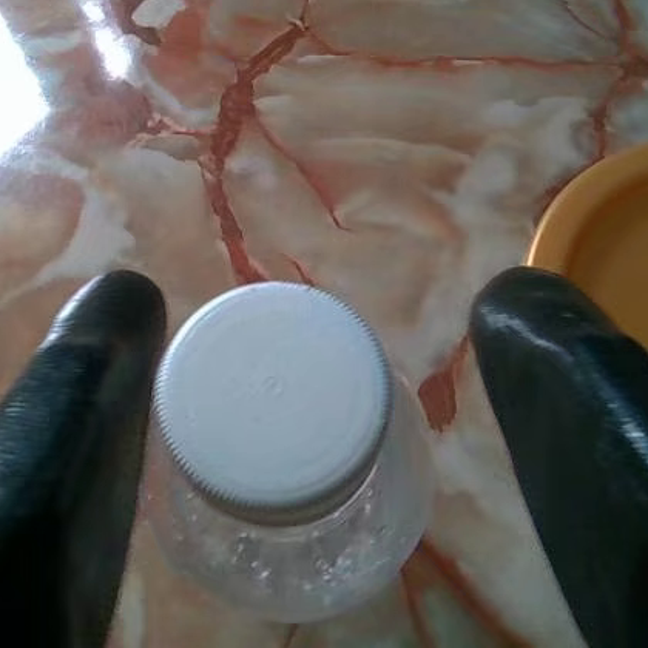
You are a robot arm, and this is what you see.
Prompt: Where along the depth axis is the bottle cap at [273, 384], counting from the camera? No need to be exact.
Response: 9 centimetres

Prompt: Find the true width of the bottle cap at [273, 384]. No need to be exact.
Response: 3 centimetres

